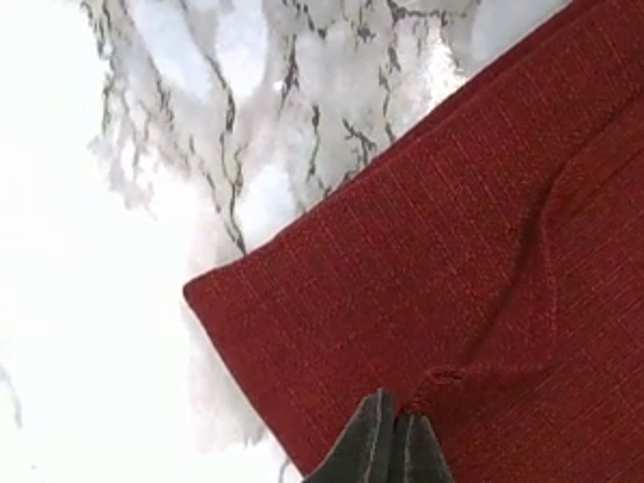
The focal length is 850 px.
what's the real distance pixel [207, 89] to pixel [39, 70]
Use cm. 4.1 centimetres.
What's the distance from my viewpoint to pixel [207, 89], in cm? 20.5 centimetres.
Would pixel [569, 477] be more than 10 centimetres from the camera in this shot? Yes.
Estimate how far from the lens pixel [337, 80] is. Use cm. 19.9 centimetres.
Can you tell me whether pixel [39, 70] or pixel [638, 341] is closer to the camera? Pixel [638, 341].
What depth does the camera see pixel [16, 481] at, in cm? 21.1 centimetres.
